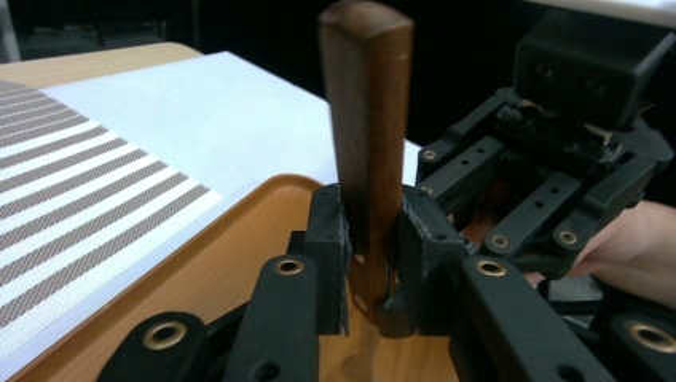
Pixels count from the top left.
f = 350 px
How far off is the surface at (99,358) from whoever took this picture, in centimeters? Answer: Roughly 17.4 centimeters
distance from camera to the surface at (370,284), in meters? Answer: Roughly 0.102 meters
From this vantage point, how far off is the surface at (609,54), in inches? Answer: Roughly 4.9 inches
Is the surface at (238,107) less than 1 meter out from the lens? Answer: Yes
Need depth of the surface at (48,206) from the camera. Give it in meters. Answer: Roughly 0.235 meters
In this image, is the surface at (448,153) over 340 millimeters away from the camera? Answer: No
